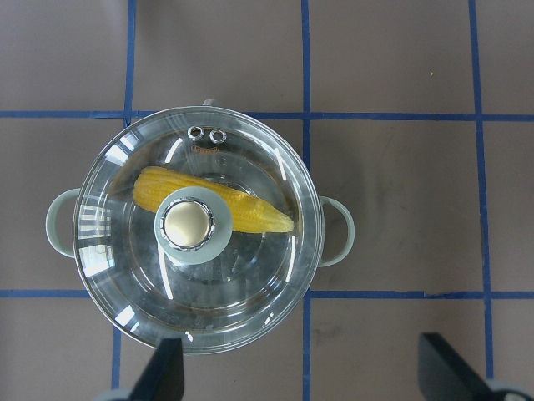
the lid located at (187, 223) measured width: 0.242 meters
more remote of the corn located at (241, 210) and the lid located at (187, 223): The corn
